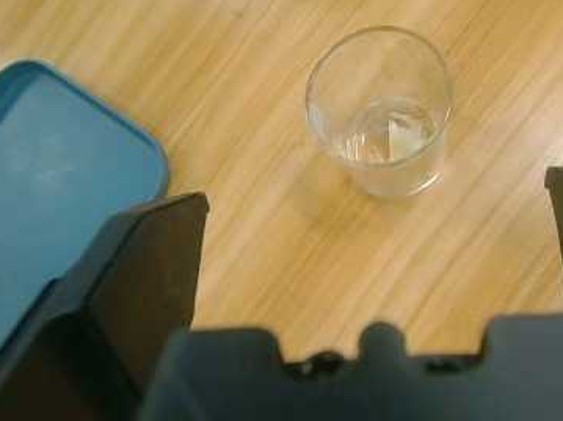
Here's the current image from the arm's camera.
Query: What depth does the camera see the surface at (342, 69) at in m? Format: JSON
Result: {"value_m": 0.243}
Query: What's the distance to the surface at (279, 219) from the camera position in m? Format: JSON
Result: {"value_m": 0.317}
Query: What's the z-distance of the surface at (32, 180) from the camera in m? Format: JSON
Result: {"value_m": 0.385}
